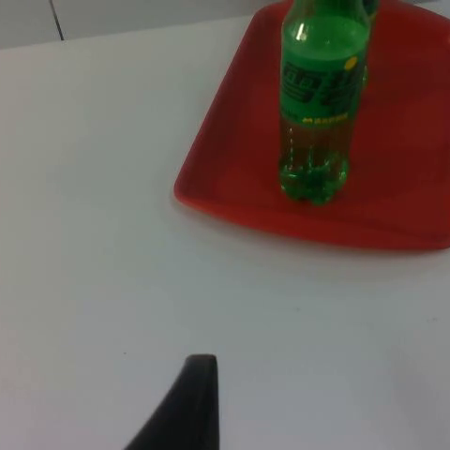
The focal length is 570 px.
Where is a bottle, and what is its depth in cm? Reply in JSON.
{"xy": [324, 32], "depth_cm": 40.1}
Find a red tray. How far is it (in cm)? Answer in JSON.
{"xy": [399, 202], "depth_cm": 52.1}
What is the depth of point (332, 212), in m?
0.516
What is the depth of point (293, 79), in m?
0.424
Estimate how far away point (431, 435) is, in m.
0.390
